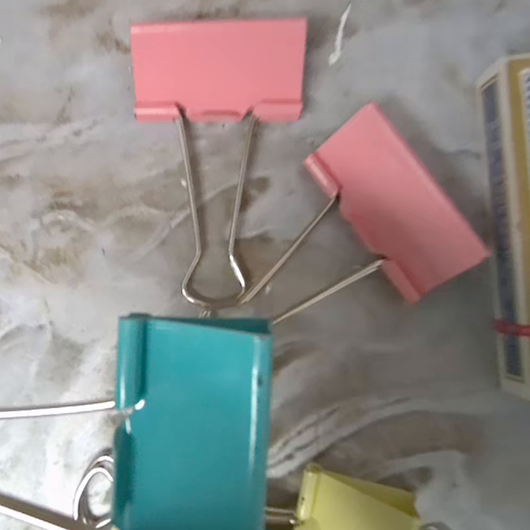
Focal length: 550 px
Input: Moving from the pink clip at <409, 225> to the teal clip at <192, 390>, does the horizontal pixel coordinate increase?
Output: no
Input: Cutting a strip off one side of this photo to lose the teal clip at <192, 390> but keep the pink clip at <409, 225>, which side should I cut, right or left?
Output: left
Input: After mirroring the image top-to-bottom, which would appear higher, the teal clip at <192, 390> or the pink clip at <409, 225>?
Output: the teal clip
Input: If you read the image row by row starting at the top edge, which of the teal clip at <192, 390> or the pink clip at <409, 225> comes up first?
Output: the pink clip
